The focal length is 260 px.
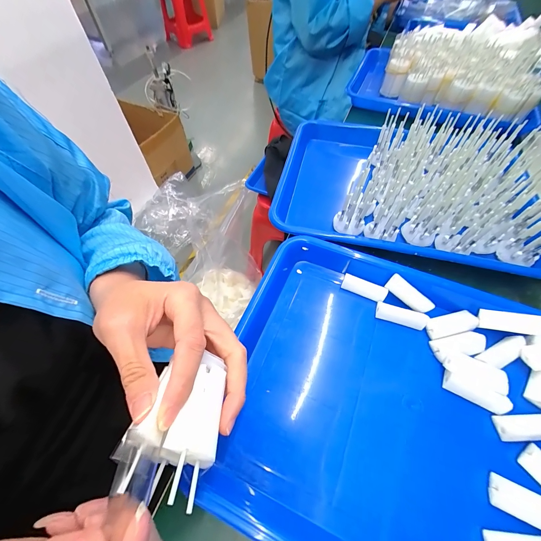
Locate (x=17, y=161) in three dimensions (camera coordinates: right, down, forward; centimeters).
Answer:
(-18.1, -7.8, 18.6)

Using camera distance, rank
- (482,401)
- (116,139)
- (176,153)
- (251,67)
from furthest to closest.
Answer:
(251,67) > (176,153) > (116,139) > (482,401)

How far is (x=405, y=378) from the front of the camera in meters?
0.236

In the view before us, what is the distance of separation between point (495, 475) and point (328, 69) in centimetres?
95.2

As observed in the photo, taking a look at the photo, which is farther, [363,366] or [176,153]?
[176,153]

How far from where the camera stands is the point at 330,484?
19.8 cm

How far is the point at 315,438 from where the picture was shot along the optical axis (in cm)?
21.5

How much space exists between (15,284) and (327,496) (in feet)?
0.836

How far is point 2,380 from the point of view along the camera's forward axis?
0.141m

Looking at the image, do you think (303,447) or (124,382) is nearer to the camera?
(124,382)

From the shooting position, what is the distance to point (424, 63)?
0.452m

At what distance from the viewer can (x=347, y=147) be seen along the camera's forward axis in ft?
1.436

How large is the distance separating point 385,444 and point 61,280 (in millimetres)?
275

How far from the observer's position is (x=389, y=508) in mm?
191

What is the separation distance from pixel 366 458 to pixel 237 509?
0.342 ft

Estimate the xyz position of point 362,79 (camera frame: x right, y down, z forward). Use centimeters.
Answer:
(22.2, -45.8, 62.3)

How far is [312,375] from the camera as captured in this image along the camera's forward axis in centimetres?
23.8

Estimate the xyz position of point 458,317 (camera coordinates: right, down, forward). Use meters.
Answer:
(0.185, 0.046, 0.255)

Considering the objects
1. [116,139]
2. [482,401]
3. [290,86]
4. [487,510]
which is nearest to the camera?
[487,510]

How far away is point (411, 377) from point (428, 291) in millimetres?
92

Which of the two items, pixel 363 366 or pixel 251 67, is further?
pixel 251 67

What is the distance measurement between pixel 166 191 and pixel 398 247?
1126 mm

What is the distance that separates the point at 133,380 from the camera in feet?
0.467
